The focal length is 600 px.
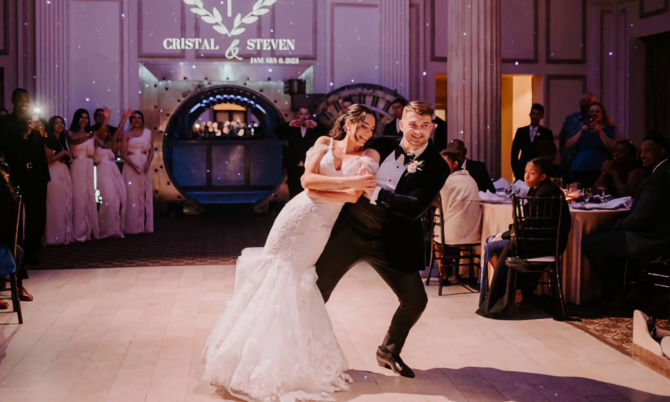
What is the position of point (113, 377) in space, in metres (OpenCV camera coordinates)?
(-1.06, 0.84, 2.89)

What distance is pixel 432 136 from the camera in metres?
9.16

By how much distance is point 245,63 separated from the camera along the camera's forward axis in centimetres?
952

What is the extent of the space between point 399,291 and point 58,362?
1.80 m

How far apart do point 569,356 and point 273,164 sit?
336 inches

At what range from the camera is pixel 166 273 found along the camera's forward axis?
540 cm

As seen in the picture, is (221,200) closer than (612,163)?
No

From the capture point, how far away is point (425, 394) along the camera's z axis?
2688mm

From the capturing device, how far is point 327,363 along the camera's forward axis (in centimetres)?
264

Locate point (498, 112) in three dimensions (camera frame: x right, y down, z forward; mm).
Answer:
(1639, -882, 6055)

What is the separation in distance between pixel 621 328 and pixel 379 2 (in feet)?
23.9

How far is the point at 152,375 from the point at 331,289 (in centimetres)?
98

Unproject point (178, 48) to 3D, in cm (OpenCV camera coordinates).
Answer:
(-242, -236, 934)

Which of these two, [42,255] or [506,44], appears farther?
[506,44]

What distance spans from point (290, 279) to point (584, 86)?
8.93 metres

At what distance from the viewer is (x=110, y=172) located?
7473 millimetres

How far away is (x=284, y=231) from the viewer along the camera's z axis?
8.84 feet

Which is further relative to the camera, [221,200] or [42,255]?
[221,200]

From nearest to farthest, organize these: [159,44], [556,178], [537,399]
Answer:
[537,399], [556,178], [159,44]

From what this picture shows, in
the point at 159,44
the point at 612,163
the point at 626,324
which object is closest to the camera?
the point at 626,324

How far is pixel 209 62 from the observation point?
941 centimetres

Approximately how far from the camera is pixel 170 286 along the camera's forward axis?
4.88 metres

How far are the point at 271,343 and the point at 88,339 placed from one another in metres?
1.52
